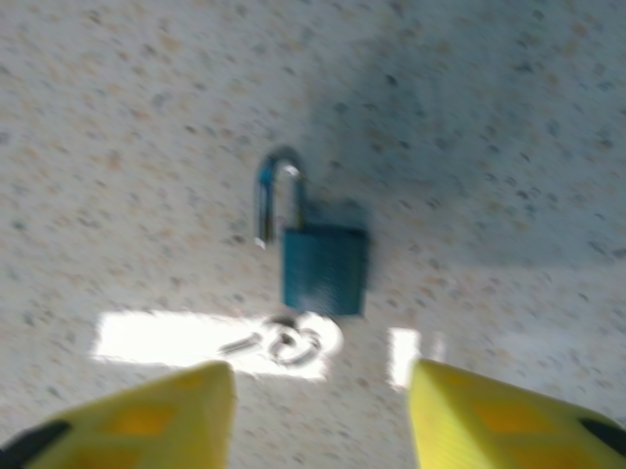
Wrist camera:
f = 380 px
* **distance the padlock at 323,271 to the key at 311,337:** 3.2 centimetres
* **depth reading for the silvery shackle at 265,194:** 10.6 centimetres
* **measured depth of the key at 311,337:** 12.8 centimetres
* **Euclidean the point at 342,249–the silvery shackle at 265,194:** 2.6 centimetres
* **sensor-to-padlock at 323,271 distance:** 10.8 centimetres
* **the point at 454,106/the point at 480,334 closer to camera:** the point at 454,106
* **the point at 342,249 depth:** 10.6 centimetres
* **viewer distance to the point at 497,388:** 7.4 centimetres
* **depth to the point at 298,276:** 11.0 centimetres
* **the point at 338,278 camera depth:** 10.8 centimetres
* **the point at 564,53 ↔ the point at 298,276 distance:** 8.9 centimetres
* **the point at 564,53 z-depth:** 9.5 centimetres
